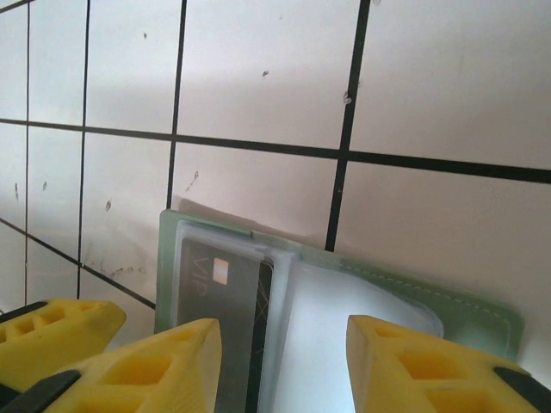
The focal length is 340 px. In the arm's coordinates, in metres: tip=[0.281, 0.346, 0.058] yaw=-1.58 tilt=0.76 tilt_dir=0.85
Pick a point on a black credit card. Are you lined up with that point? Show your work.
Black credit card: at (225, 286)
Spot straight below the gripper: (349, 299)
Offset right in the picture ≈ -0.059 m
Offset up in the picture ≈ -0.001 m
Picture right, in the arm's axes = (cos(yaw), sin(yaw)) = (cos(-1.58), sin(-1.58)) = (-0.009, -1.000)
Picture up, in the arm's axes = (-sin(yaw), cos(yaw)) = (1.000, -0.009)
Move = offset right × picture right + offset up × picture up = -0.059 × (-0.009, -1.000) + (-0.001) × (1.000, -0.009) = (0.000, 0.059) m
Target = tip + move = (0.281, 0.346) + (0.000, 0.059) = (0.281, 0.405) m
Length of the move = √(0.000² + 0.059²) = 0.059 m
Lined up (within 0.02 m)? 0.059 ≥ 0.02, so no
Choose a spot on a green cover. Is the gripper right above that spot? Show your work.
Green cover: at (486, 324)
Spot straight below the gripper: (349, 299)
Offset right in the picture ≈ 0.044 m
Offset up in the picture ≈ -0.003 m
Picture right, in the arm's axes = (cos(yaw), sin(yaw)) = (cos(-1.58), sin(-1.58)) = (-0.009, -1.000)
Picture up, in the arm's axes = (-sin(yaw), cos(yaw)) = (1.000, -0.009)
Move = offset right × picture right + offset up × picture up = 0.044 × (-0.009, -1.000) + (-0.003) × (1.000, -0.009) = (-0.003, -0.044) m
Target = tip + move = (0.281, 0.346) + (-0.003, -0.044) = (0.278, 0.302) m
Length of the move = √((-0.003)² + (-0.044)²) = 0.044 m
Lined up (within 0.02 m)? 0.044 ≥ 0.02, so no
